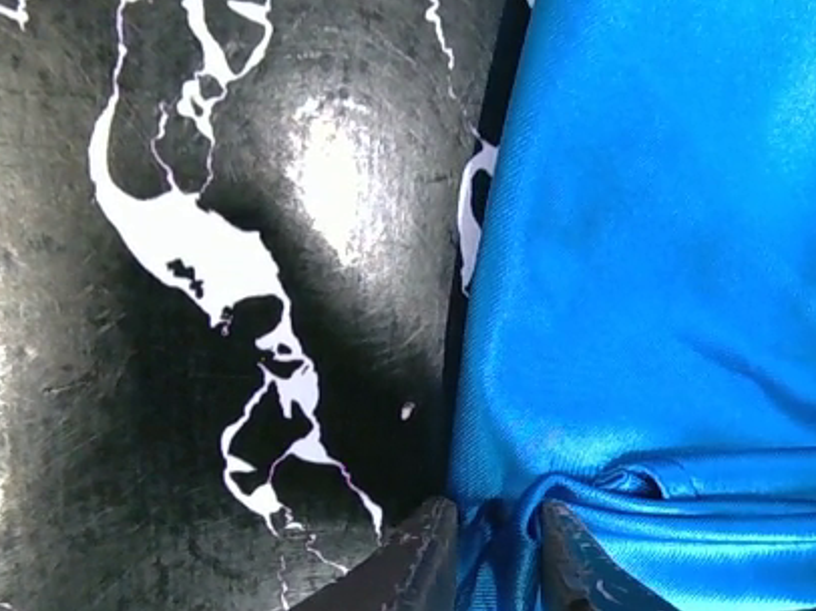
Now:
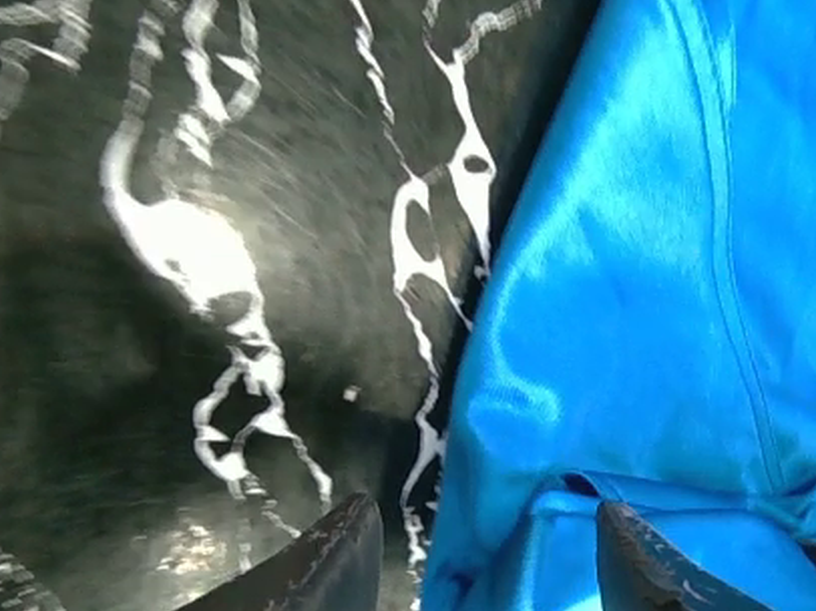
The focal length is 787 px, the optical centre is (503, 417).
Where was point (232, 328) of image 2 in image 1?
[257, 342]
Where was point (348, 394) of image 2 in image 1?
[404, 412]
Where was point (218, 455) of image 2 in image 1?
[246, 487]
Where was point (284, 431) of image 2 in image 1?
[324, 457]
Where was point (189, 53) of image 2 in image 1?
[189, 0]
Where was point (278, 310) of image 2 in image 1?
[311, 312]
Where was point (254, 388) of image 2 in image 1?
[286, 411]
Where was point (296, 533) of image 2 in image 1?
[343, 569]
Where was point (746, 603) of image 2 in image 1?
on the gripper
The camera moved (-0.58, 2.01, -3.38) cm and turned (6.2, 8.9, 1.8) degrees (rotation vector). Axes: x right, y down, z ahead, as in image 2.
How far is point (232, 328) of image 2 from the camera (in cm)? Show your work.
Match in image 1: (257, 342)
Lens distortion: small
Without the rotation = (257, 342) rotated by (-6.2, -8.9, -1.8) degrees = (115, 436)
Shift in x = 115 - 232 = -117 px
Pixels from centre = 115 - 503 = -388 px
Depth = (focal length · move right - pixels from centre · move ahead) / shift = (787 · (-0.58) - (-388) · (-3.38)) / (-117) = (-456.46 - 1311.44) / (-117) = -1767.9 / (-117) = 15.1 cm
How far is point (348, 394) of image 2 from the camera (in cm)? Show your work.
Match in image 1: (404, 412)
Lens distortion: small
Without the rotation = (404, 412) rotated by (-6.2, -8.9, -1.8) degrees = (277, 504)
Shift in y = 504 - 394 = 110 px
Pixels from centre = 504 - 417 = 87 px
Depth = (focal length · move down - pixels from centre · move ahead) / shift = (787 · 2.01 - 87 · (-3.38)) / 110 = (1581.87 - (-294.06)) / 110 = 1875.93 / 110 = 17.1 cm
